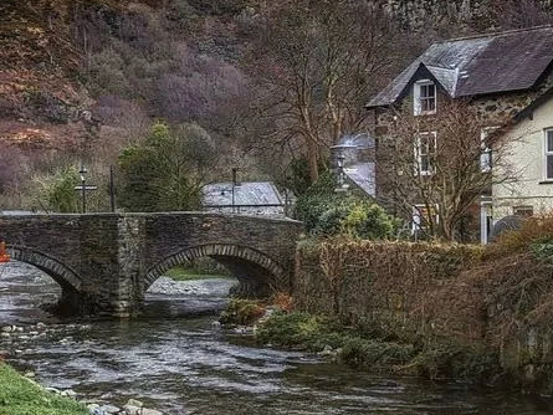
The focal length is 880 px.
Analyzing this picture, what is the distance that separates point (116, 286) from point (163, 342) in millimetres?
6768

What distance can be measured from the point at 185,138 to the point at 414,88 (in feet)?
84.8

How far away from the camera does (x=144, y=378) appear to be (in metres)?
19.2

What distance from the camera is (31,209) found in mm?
52261

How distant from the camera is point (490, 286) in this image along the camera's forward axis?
57.8ft

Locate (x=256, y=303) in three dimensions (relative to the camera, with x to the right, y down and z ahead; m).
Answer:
(-0.65, 3.18, 29.08)

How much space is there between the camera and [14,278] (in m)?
48.1

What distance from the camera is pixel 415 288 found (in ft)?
68.7

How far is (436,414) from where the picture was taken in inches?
592

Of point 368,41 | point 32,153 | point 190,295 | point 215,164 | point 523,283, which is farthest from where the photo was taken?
point 32,153

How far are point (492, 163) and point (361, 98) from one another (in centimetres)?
2270

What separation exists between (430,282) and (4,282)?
3101 centimetres

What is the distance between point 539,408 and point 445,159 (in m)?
9.45

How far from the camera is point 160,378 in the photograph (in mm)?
19168

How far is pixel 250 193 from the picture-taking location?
161 feet

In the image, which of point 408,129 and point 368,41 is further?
point 368,41

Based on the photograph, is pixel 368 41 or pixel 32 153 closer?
pixel 368 41

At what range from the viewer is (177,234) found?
32.4 meters

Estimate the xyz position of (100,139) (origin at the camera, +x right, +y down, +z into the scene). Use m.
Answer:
(-15.46, -5.92, 78.46)

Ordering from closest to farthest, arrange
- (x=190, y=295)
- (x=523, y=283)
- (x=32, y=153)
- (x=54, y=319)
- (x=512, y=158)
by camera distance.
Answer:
(x=523, y=283), (x=512, y=158), (x=54, y=319), (x=190, y=295), (x=32, y=153)

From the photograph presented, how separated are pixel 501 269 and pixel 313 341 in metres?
7.05

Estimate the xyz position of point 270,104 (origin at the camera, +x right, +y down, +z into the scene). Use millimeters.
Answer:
(-300, -5152, 44694)

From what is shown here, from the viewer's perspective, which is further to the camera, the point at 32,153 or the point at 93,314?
the point at 32,153
